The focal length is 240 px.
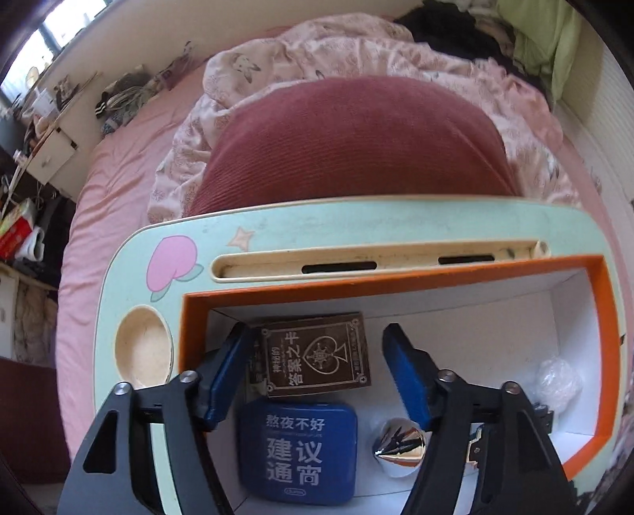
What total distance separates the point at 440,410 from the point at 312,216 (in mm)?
153

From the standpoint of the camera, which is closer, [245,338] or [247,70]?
[245,338]

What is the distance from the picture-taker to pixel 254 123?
197mm

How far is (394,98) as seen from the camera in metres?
0.165

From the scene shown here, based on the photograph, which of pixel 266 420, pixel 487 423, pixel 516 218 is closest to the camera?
pixel 487 423

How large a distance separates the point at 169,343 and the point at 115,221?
0.552m

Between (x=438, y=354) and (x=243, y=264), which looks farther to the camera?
(x=243, y=264)

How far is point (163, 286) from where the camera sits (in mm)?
187

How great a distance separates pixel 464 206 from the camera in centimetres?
16.6

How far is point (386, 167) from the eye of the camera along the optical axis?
167mm

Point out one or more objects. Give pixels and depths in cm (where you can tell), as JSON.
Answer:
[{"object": "shiny silver cone", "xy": [398, 446]}, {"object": "blue tin", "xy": [297, 452], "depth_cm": 10.2}, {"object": "orange box", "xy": [598, 317]}, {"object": "brown card pack", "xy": [317, 361], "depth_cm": 12.4}]

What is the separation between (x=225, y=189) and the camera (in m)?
0.200

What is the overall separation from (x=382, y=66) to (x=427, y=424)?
47.9cm

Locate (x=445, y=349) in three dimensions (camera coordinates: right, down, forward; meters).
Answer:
(0.084, 0.053, 0.135)

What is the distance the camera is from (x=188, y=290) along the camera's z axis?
0.596 feet

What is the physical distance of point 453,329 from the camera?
13.8 centimetres

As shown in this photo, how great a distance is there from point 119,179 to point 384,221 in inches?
31.06

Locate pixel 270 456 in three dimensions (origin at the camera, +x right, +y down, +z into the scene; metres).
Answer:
(-0.024, 0.103, 0.103)
